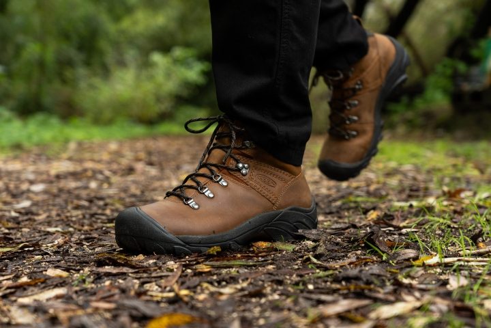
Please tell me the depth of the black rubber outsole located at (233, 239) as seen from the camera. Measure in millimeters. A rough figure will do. Depth: 1152 millimetres.
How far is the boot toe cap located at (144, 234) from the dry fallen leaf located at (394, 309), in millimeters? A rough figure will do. I get 387 millimetres.
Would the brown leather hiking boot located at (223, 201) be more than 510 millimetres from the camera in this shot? yes
